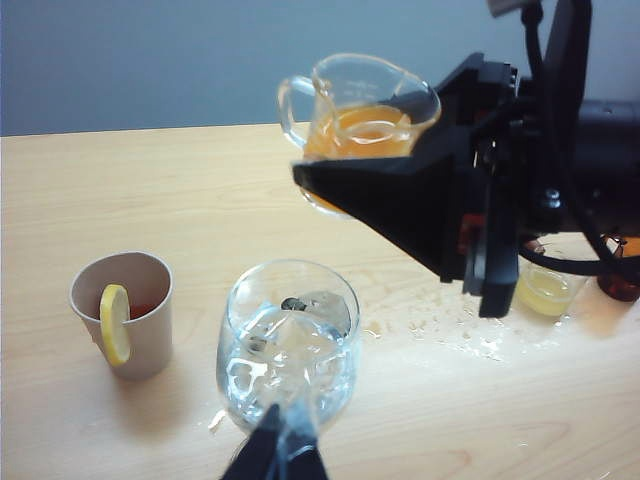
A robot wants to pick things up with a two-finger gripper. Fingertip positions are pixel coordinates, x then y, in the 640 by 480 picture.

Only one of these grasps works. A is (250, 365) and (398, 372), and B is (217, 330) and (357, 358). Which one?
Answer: B

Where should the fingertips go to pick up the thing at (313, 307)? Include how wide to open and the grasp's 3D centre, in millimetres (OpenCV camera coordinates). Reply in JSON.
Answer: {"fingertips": [[219, 327], [356, 347]], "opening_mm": 86, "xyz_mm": [-25, 60, 282]}

